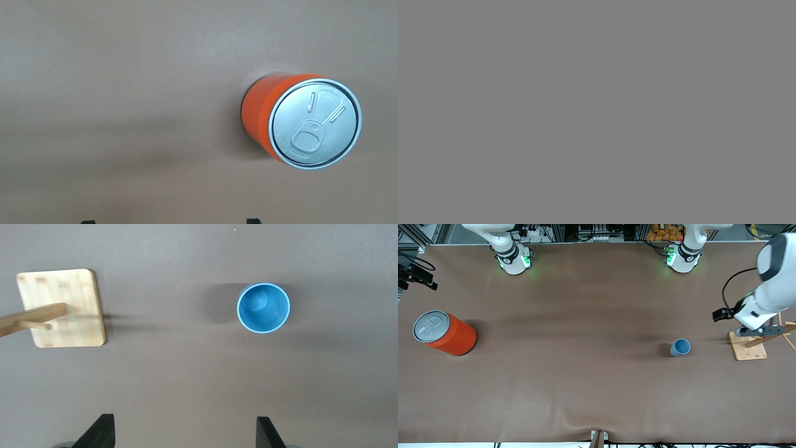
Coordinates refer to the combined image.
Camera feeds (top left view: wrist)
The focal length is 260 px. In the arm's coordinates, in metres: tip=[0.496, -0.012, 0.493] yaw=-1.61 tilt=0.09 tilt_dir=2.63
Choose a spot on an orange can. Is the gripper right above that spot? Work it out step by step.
Orange can: pixel (303, 121)
Spot straight below the gripper: (190, 115)
Gap right in the picture ≈ 0.206 m
Gap up in the picture ≈ 0.016 m (measured in the arm's xy plane; from this camera angle, the point appears below the landing spot)
Picture right, in the arm's axes = (cos(yaw), sin(yaw)) = (cos(-1.61), sin(-1.61)) = (-0.039, -0.999)
Picture up, in the arm's axes = (-sin(yaw), cos(yaw)) = (0.999, -0.039)
Move = gap right × picture right + gap up × picture up = 0.206 × (-0.039, -0.999) + 0.016 × (0.999, -0.039) = (0.008, -0.206) m
Goal = tip + move = (0.496, -0.012) + (0.008, -0.206) = (0.504, -0.218) m
Length of the move = √(0.008² + (-0.206)²) = 0.206 m
Lined up (within 0.02 m)? 0.206 ≥ 0.02, so no
